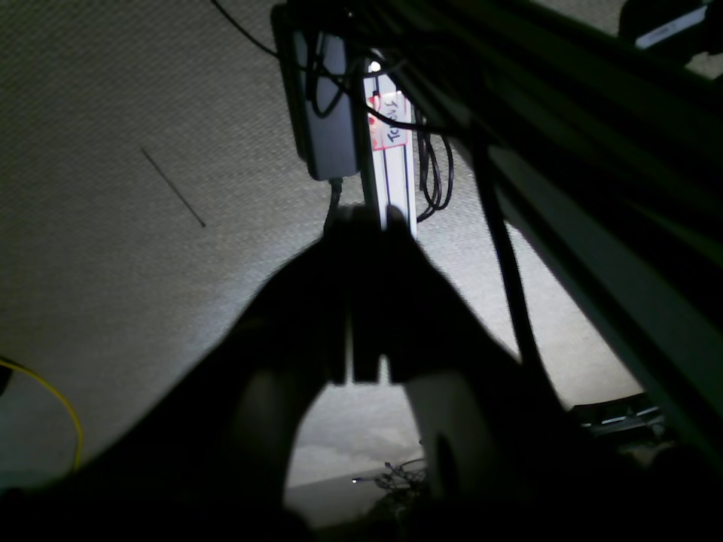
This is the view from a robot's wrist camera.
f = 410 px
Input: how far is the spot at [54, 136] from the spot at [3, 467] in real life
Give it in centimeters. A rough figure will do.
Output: 100 cm.
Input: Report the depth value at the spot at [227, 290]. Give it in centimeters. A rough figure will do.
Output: 78 cm.
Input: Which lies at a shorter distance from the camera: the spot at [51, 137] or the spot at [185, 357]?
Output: The spot at [51, 137].
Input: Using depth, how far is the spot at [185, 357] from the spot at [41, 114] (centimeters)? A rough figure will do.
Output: 53 cm.
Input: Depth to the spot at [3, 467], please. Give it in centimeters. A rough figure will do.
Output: 106 cm.
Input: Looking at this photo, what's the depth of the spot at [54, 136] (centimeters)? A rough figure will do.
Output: 55 cm.
